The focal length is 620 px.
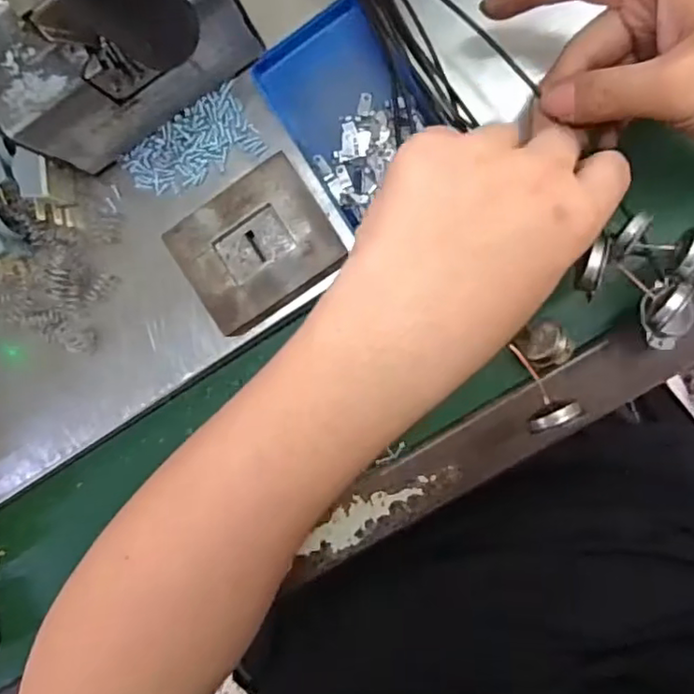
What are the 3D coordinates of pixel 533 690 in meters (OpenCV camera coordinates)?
(0.089, 0.164, 0.295)

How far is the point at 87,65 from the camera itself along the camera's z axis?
0.274 metres

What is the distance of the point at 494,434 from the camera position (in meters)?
0.350

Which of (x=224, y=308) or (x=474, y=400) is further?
(x=474, y=400)

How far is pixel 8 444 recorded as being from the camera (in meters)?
0.377

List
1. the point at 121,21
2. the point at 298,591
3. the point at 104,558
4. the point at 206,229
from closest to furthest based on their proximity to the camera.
the point at 121,21, the point at 104,558, the point at 206,229, the point at 298,591

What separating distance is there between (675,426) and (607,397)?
0.143 meters

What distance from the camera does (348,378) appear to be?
0.219 metres

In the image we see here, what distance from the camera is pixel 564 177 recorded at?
0.748ft

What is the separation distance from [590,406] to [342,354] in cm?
18.9

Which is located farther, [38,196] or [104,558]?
[38,196]

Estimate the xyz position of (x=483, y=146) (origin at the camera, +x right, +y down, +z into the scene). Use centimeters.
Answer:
(5.1, -7.5, 23.2)

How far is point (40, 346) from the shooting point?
0.362m

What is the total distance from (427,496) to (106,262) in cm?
23.0

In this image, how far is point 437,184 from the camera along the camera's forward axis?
227 mm

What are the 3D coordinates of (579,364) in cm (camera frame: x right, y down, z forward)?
(13.0, 1.0, 34.6)

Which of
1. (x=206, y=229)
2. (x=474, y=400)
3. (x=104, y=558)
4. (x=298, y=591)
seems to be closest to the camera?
(x=104, y=558)

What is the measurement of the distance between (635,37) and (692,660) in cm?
28.1

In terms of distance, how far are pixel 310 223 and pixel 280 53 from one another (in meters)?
0.099

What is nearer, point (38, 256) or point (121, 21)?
point (121, 21)

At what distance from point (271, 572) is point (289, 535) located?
2.6cm

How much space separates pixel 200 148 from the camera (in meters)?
0.345

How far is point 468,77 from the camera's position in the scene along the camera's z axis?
1.184ft
